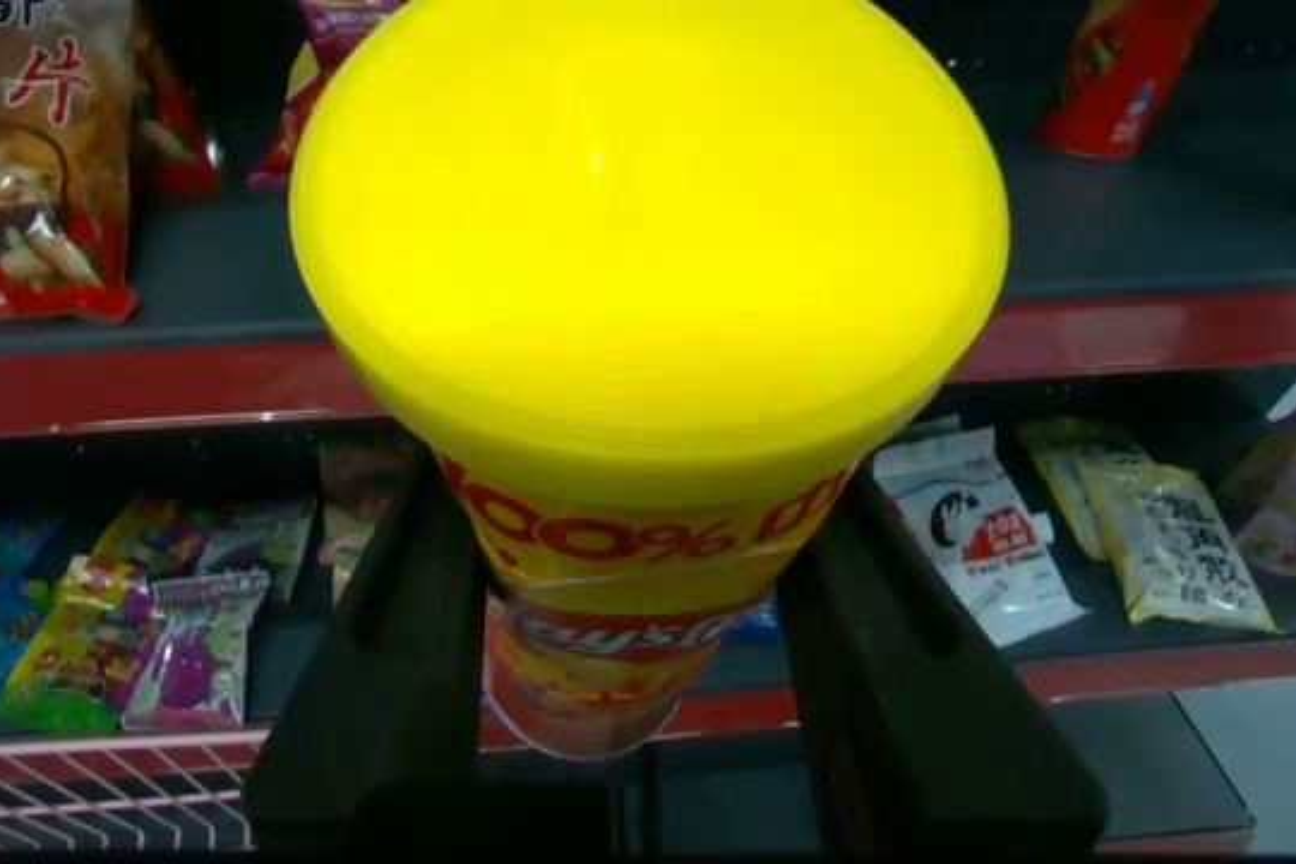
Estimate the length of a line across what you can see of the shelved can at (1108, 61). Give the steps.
Physical size ~ 6.9 cm
Edges: (1072, 42), (1170, 93)
Size in the image = sqrt((1170 - 1072)**2 + (93 - 42)**2) = 110 px
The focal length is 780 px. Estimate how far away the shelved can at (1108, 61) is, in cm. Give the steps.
Depth = focal length * physical size / size in the image = 780 * 6.9 / 110 = 48.9 cm
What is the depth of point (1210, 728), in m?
1.136
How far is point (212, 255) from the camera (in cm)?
44.3
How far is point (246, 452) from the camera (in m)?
0.891
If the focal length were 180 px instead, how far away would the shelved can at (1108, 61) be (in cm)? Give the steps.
Depth = focal length * physical size / size in the image = 180 * 6.9 / 110 = 11.3 cm
